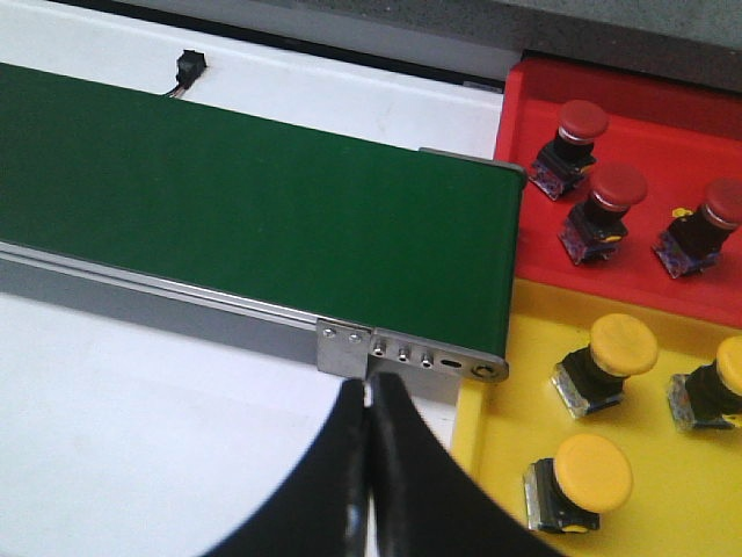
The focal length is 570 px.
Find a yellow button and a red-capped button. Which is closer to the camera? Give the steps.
Yellow button: at (591, 467), depth ≈ 28.2 cm
Red-capped button: at (583, 118), depth ≈ 42.7 cm
Comparison: 28.2 < 42.7
Closer: yellow button
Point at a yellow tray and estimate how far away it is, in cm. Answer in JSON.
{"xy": [684, 507], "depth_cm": 34.5}
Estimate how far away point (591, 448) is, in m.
0.287
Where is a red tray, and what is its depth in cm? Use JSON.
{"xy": [678, 132], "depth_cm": 53.5}
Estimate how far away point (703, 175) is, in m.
0.506
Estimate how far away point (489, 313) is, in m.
0.338
